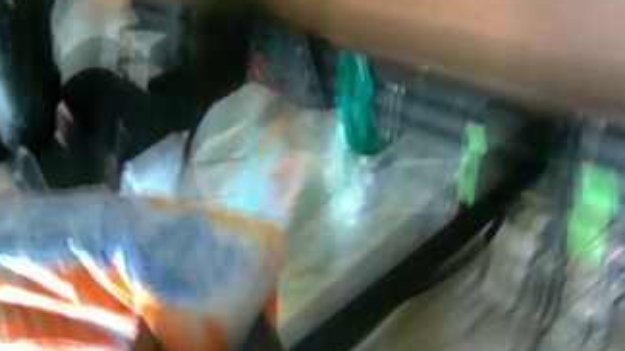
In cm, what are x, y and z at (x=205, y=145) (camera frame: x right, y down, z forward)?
(-8.0, -2.2, 46.0)

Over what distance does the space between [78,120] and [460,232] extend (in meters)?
0.245

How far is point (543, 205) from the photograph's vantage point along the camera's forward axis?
1.137ft

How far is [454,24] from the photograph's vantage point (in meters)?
0.348

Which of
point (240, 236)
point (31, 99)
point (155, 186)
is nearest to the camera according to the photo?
point (240, 236)

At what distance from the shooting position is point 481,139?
1.158 ft

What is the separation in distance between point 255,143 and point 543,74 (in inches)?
8.21

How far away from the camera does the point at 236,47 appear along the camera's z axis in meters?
0.480

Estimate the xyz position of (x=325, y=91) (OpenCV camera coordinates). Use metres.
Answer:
(0.007, -0.057, 0.434)

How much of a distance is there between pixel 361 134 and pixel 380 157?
0.022 meters

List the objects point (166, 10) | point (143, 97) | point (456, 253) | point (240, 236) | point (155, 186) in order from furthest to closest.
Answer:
point (166, 10) → point (155, 186) → point (143, 97) → point (456, 253) → point (240, 236)

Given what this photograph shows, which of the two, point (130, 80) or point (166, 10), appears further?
point (166, 10)

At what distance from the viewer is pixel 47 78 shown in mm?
350

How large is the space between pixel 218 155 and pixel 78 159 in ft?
0.365

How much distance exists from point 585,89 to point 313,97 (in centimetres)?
18.2

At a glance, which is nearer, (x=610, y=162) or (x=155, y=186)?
(x=610, y=162)

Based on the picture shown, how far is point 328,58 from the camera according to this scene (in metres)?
0.417

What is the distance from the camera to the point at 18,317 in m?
0.105

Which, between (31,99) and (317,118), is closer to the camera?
(31,99)

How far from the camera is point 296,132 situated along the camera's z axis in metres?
0.463

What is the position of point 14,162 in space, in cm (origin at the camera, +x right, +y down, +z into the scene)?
(-18.8, -0.7, 37.1)

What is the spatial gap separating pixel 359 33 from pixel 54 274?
33.8cm

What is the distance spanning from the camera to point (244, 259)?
3.75 inches
